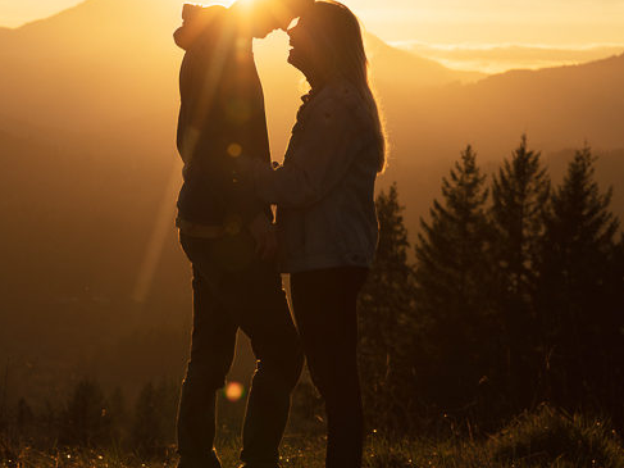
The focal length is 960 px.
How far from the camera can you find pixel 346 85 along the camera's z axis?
492 cm

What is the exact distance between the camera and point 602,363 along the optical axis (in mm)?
31362

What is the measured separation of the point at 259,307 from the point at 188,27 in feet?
4.82

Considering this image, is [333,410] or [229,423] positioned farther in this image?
[229,423]

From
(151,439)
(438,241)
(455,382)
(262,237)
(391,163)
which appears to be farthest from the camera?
(438,241)

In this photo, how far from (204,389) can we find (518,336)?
108 ft

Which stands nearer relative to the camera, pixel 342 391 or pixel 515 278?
pixel 342 391

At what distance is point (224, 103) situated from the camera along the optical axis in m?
4.79

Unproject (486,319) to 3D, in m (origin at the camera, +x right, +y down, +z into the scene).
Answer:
(6.84, 3.37, 38.89)

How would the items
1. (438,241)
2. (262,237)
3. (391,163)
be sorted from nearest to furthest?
1. (262,237)
2. (391,163)
3. (438,241)

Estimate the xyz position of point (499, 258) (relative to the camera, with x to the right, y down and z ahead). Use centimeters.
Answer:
(776, 99, 4103)

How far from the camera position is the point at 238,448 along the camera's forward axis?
6.41 metres

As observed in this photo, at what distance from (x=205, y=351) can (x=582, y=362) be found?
27607mm

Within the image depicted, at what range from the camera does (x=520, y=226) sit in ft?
136

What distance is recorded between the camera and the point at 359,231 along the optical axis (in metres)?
5.01

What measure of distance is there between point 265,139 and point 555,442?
2.91m

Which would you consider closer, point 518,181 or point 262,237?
point 262,237

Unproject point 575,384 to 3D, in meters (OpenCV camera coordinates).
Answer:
(6.36, 3.61, 24.10)

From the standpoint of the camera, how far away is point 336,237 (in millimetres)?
4916

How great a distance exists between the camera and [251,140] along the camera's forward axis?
4.90m

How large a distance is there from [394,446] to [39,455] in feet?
7.61

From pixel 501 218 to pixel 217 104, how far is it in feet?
128

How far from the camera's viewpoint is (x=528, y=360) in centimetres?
3023
